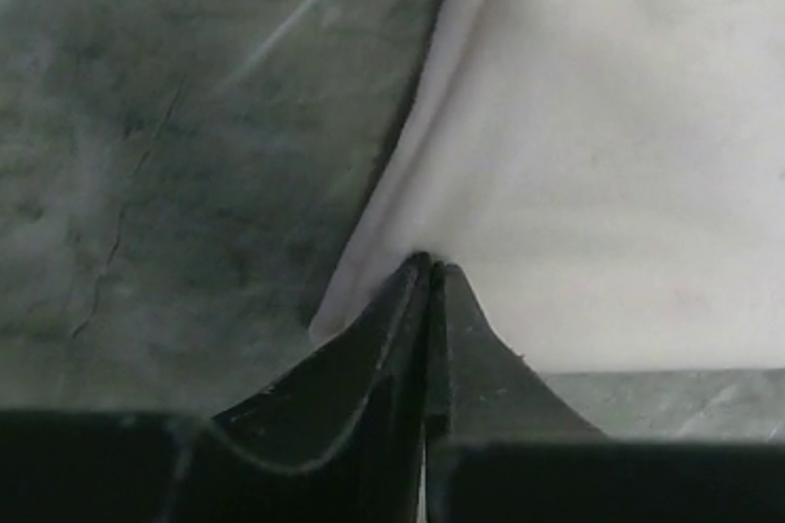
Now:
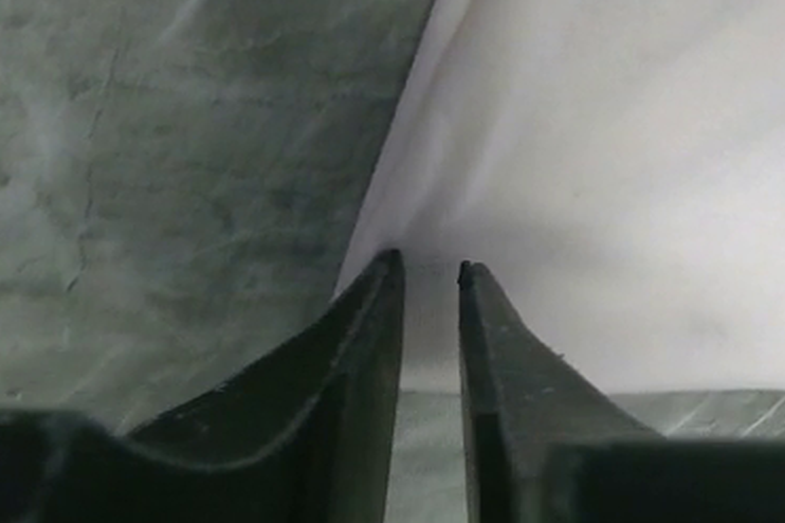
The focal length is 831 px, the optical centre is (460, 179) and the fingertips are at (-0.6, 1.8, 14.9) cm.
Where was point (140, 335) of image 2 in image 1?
[133, 389]
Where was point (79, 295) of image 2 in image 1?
[82, 342]
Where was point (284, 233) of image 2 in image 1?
[293, 291]
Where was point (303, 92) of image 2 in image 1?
[338, 150]
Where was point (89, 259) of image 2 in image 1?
[102, 304]
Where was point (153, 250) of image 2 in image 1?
[166, 300]
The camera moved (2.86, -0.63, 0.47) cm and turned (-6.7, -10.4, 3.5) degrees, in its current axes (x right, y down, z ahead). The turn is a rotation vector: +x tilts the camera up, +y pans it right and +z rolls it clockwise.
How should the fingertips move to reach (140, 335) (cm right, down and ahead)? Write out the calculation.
In image 1: (133, 389)
Lens distortion: small
With the camera's turn undone = (133, 389) rotated by (6.7, 10.4, -3.5) degrees = (312, 294)
Parallax in x = 312 - 140 = 172 px
Pixels from centre = 312 - 460 = -148 px
Depth = (focal length * move right - pixels from centre * move ahead) / parallax = (831 * 2.86 - (-148) * 0.47) / 172 = (2376.66 - (-69.56)) / 172 = 2446.22 / 172 = 14.2 cm
Right of the camera = (x - centre x) * depth / focal length = (140 - 460) * 14.2 / 831 = -5.5 cm
Down from the camera = (y - centre y) * depth / focal length = (335 - 179) * 14.2 / 831 = 2.7 cm
Offset = (right, down, depth) - fingertips = (-5.5, 2.7, 14.2) - (-0.6, 1.8, 14.9) = (-4.9, 0.9, -0.7) cm
Would the fingertips close on that exact spot? maybe
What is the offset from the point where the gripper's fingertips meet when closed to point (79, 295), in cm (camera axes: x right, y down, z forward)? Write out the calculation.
In image 1: (82, 342)
Lens distortion: small
With the camera's turn undone = (82, 342) rotated by (6.7, 10.4, -3.5) degrees = (263, 253)
Parallax in x = 263 - 79 = 184 px
Pixels from centre = 263 - 460 = -197 px
Depth = (focal length * move right - pixels from centre * move ahead) / parallax = (831 * 2.86 - (-197) * 0.47) / 184 = (2376.66 - (-92.59)) / 184 = 2469.25 / 184 = 13.4 cm
Right of the camera = (x - centre x) * depth / focal length = (79 - 460) * 13.4 / 831 = -6.1 cm
Down from the camera = (y - centre y) * depth / focal length = (295 - 179) * 13.4 / 831 = 1.9 cm
Offset = (right, down, depth) - fingertips = (-6.1, 1.9, 13.4) - (-0.6, 1.8, 14.9) = (-5.5, 0.1, -1.5) cm
Would the fingertips close on that exact spot? no
